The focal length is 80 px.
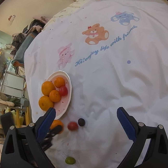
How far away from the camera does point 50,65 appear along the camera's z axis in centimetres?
38.6

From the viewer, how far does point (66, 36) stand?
1.297ft

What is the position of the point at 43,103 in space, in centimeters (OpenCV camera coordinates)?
(-15.1, 7.2, 26.5)

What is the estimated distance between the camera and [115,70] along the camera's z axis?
199mm

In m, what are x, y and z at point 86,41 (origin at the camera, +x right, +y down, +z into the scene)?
(0.009, -0.174, 0.292)

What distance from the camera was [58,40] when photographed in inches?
16.67

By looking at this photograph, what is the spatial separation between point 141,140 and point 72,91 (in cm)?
24.1

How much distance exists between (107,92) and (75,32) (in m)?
0.357

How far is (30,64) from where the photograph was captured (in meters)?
0.457

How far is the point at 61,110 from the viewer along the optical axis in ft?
0.882

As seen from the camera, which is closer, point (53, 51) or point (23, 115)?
point (53, 51)

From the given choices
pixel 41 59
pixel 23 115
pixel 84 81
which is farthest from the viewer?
pixel 23 115

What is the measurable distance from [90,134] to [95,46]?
279 mm

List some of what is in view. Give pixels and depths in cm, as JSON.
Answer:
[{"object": "plate", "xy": [70, 90], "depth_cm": 23.9}, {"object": "white tablecloth", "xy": [115, 77], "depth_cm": 19.4}]

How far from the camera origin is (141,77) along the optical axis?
0.495 ft

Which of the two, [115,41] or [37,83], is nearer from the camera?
[115,41]

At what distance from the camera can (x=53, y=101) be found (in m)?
0.277

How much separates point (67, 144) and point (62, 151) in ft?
0.156
